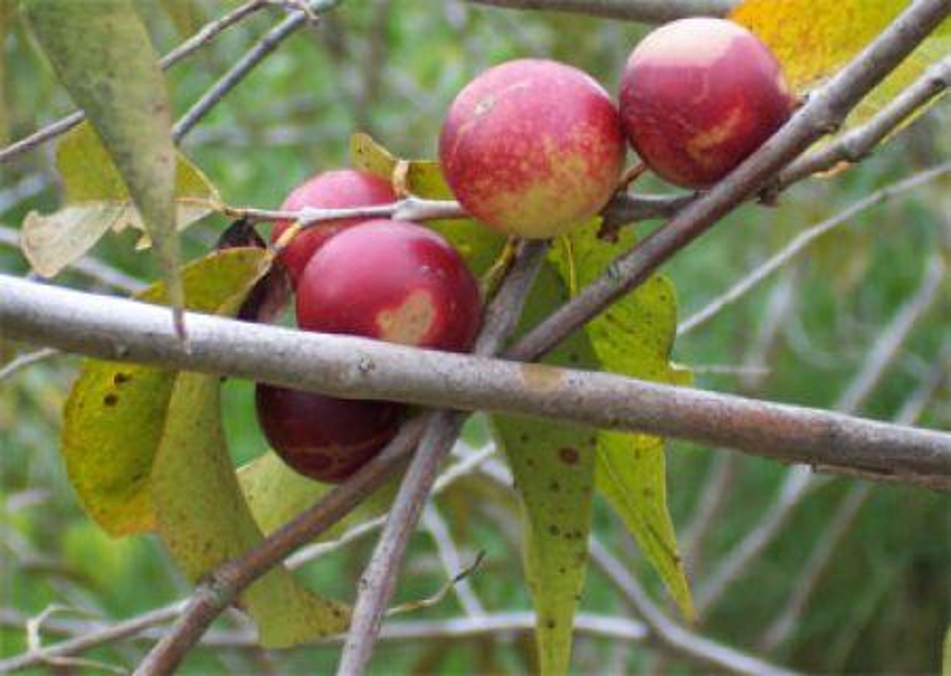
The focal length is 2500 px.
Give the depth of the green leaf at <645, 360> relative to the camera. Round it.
34 cm from the camera.

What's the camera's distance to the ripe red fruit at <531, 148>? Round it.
Depth: 31 cm.

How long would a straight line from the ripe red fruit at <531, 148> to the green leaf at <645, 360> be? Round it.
Straight line: 4 cm.

